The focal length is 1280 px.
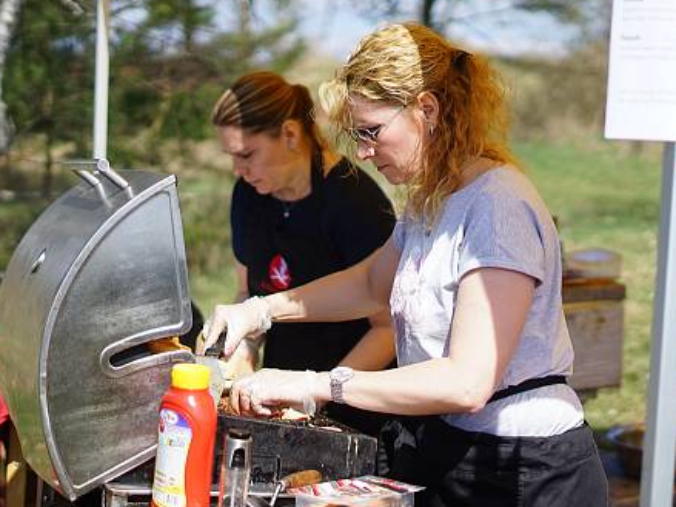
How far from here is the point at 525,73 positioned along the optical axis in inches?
578

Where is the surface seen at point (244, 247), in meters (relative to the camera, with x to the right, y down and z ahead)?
(-0.26, -0.02, 3.65)

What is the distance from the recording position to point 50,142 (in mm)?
8019

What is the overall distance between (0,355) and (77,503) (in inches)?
14.5

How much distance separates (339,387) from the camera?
222cm

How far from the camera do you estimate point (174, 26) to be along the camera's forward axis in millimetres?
8721

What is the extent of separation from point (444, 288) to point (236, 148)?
1284 millimetres

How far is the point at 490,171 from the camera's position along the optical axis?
7.58ft

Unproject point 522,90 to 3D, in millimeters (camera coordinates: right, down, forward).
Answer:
(2092, -1848, 14519)

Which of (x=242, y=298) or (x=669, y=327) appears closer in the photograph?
(x=669, y=327)

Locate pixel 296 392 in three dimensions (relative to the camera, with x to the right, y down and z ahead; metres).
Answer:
(-0.07, 0.24, 2.27)

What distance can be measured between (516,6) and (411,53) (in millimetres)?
9798

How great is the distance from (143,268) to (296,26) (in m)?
7.82

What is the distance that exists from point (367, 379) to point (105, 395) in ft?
1.63

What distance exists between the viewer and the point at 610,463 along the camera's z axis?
4.29 meters

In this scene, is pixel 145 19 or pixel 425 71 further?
pixel 145 19

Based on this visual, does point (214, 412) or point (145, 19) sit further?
point (145, 19)

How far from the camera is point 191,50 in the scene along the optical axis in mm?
8964

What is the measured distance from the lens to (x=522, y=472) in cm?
229

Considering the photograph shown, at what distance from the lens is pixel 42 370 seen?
2.26m

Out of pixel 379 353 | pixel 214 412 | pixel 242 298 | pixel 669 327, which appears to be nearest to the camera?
pixel 669 327

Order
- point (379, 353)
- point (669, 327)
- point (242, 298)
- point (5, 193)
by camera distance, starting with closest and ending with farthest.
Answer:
point (669, 327) → point (379, 353) → point (242, 298) → point (5, 193)

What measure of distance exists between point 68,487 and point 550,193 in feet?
33.3
